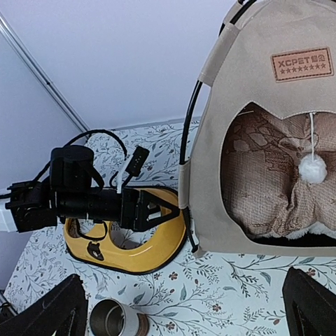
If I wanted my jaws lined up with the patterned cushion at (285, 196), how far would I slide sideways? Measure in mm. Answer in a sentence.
Laterally, the patterned cushion at (285, 196) lies away from the gripper tips by 150 millimeters to the right.

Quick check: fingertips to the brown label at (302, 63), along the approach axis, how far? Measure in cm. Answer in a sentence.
The axial distance from the jaws to the brown label at (302, 63) is 17.2 centimeters.

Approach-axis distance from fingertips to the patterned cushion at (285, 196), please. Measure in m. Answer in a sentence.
Looking down the gripper's axis, the fingertips are behind the patterned cushion at (285, 196) by 0.212 meters.

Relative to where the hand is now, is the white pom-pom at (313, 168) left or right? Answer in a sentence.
To center on the white pom-pom at (313, 168), the arm must translate right.

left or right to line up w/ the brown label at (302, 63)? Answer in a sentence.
With the gripper as reference, the brown label at (302, 63) sits to the right.

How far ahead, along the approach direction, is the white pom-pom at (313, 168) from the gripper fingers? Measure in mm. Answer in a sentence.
Looking down the gripper's axis, the fingertips are behind the white pom-pom at (313, 168) by 191 millimeters.

